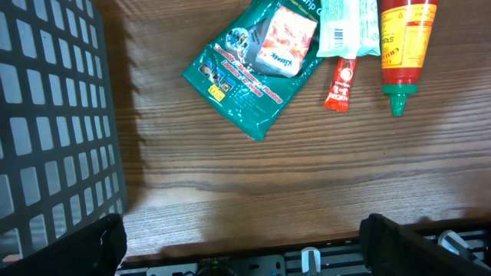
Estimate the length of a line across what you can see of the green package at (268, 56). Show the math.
True size ~ 12.4 cm
Endpoints: (229, 26), (303, 83)
Size in the image = sqrt((303 - 229)**2 + (83 - 26)**2) = 93 px
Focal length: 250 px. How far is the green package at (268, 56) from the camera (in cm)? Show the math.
Distance from the camera = focal length * true size / size in the image = 250 * 12.4 / 93 = 33.3 cm
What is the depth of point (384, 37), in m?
0.316
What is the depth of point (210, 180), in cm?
36.9
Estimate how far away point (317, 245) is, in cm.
37.7
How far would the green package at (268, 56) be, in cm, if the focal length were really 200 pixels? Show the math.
Distance from the camera = focal length * true size / size in the image = 200 * 12.4 / 93 = 26.7 cm
